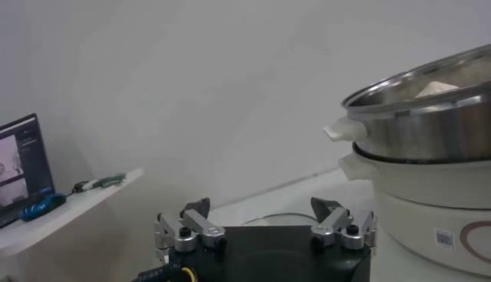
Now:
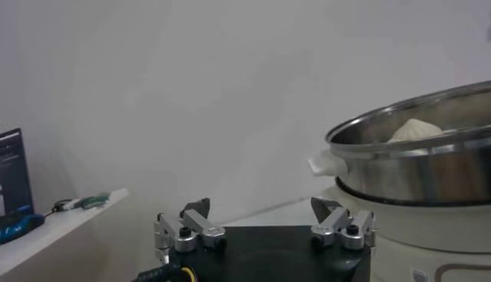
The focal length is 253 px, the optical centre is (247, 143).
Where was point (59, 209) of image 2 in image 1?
[79, 190]
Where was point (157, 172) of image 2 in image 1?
[170, 152]
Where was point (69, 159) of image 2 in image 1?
[84, 143]
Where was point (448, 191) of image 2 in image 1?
[477, 144]
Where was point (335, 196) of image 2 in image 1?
[353, 163]
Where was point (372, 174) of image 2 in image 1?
[393, 134]
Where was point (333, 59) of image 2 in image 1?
[345, 28]
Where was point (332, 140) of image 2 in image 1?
[349, 105]
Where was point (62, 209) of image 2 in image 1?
[82, 190]
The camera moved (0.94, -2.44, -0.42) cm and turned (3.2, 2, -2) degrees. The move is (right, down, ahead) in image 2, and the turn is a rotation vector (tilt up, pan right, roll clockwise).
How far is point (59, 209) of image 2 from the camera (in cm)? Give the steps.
Match in image 1: (79, 190)
Lens distortion: small
With the camera's turn undone = (79, 190) rotated by (-3.2, -2, 2) degrees = (62, 200)
Disparity in y = 200 − 209 = -9 px, too small to triangulate
Depth by eye ≈ 62.9 cm
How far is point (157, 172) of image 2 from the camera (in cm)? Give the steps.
Match in image 1: (170, 152)
Lens distortion: small
With the camera's turn undone = (170, 152) rotated by (-3.2, -2, 2) degrees = (159, 163)
Disparity in y = 163 − 172 = -9 px, too small to triangulate
Depth by eye ≈ 75.5 cm
